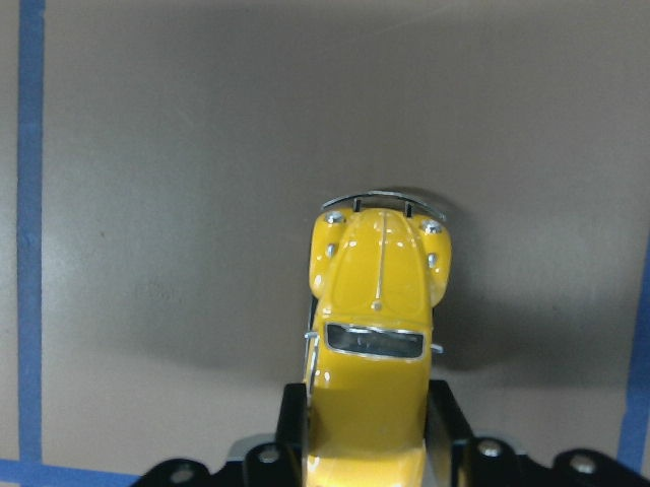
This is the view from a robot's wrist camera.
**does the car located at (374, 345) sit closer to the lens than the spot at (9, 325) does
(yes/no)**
Yes

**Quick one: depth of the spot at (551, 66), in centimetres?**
16.9 centimetres

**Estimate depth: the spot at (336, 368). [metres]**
0.142 metres

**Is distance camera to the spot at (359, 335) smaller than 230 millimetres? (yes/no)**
Yes

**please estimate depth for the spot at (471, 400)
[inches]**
7.2 inches

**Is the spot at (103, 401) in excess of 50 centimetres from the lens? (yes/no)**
No

